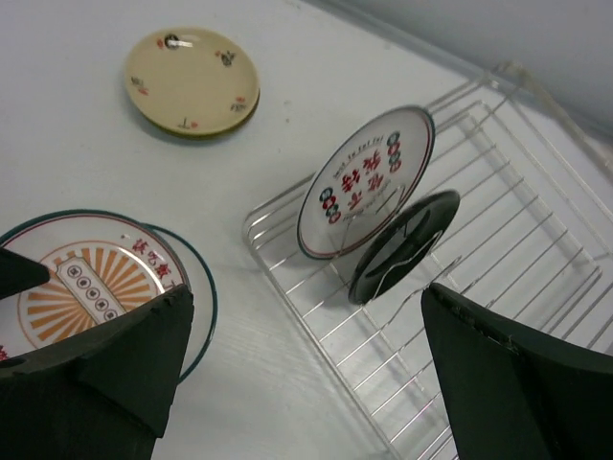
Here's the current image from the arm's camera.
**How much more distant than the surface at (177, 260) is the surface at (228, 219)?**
2.3 inches

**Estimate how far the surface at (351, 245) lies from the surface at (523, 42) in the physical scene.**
16.3 inches

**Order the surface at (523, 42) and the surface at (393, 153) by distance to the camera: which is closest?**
the surface at (393, 153)

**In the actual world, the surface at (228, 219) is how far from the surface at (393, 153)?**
7.5 inches

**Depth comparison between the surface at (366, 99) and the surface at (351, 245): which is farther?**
the surface at (366, 99)

